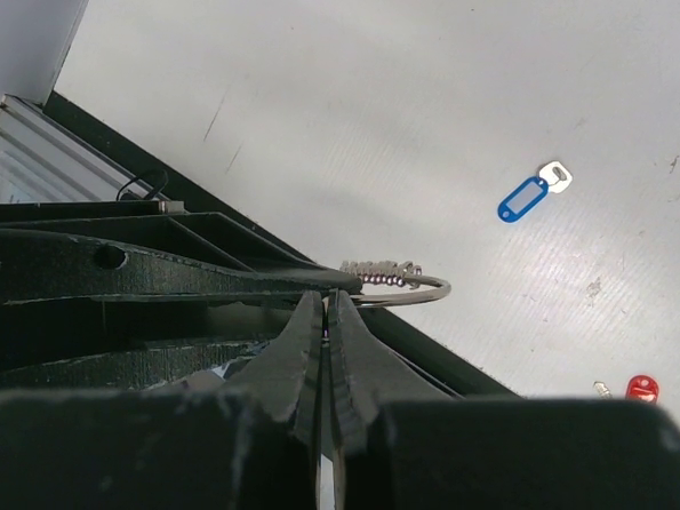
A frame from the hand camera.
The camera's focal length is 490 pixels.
Input: how much left or right till im lined up with the red key seen at (644, 387)
Output: Right by 264 millimetres
Input: Is the gripper to the left of the blue-tagged key seen at (552, 178) in the image? True or false?
Output: True
Input: Compute the distance along the gripper's forward axis from the finger tips to the blue-tagged key seen at (552, 178).
Output: 225 millimetres
Input: Would the gripper still be short of the red key seen at (644, 387) after advancing 200 millimetres in the direction it points? True or false?
Output: False
